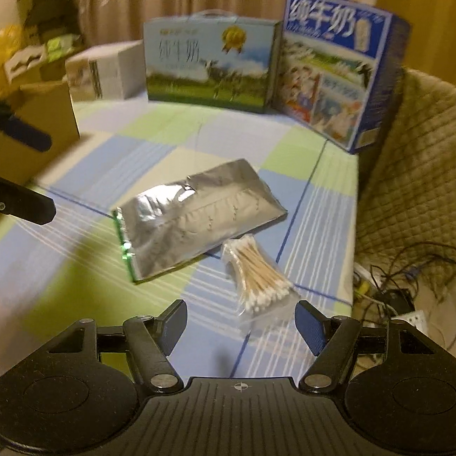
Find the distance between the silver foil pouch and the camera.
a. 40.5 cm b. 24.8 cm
b.
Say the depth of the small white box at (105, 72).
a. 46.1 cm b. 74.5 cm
a.
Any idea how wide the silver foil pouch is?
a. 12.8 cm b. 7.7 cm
b.
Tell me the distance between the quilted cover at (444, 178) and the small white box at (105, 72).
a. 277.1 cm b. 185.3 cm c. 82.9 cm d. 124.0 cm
c.
